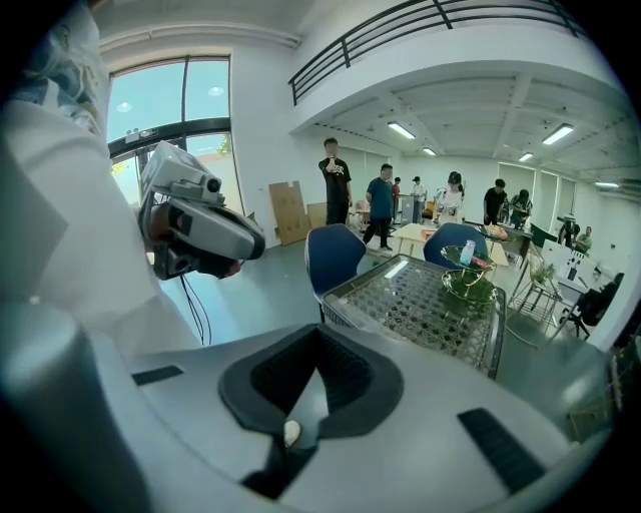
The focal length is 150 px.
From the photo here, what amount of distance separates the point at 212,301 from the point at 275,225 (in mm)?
2011

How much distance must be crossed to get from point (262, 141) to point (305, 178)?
1.273 metres

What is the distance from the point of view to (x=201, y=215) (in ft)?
0.350

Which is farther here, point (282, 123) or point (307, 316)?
point (282, 123)

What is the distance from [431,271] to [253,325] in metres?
1.561

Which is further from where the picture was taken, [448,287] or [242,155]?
[242,155]

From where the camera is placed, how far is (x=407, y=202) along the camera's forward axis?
163.17 inches

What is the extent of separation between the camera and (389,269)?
762 mm

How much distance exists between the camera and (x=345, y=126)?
3243 millimetres

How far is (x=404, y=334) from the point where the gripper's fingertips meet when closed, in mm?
446

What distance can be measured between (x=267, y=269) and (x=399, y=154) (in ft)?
22.257

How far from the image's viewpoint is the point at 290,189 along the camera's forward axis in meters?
3.040

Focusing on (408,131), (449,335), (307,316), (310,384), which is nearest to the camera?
(449,335)

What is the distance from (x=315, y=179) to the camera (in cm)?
358.0

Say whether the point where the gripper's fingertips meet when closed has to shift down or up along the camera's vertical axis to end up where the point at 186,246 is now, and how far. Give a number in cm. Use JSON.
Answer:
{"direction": "up", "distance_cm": 5.9}

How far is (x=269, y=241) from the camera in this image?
3249 millimetres

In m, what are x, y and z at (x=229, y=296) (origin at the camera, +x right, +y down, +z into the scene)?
(-1.182, 0.576, 1.799)

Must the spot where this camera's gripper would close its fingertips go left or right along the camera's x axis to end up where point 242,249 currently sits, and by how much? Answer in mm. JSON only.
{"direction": "left", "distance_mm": 55}

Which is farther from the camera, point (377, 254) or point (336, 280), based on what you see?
point (377, 254)

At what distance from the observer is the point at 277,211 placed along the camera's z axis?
2.993 metres

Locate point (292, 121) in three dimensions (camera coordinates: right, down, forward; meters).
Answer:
(-0.547, -2.761, 2.577)

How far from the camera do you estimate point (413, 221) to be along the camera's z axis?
422.2 centimetres

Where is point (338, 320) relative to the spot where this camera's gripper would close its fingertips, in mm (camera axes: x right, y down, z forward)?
(74, 185, 399)

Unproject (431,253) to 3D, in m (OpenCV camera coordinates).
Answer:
(0.792, 0.009, 0.925)

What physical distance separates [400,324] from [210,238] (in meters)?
0.545

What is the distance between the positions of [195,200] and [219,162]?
3.475 metres

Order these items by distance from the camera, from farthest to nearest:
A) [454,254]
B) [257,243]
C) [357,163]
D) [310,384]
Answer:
1. [357,163]
2. [310,384]
3. [454,254]
4. [257,243]
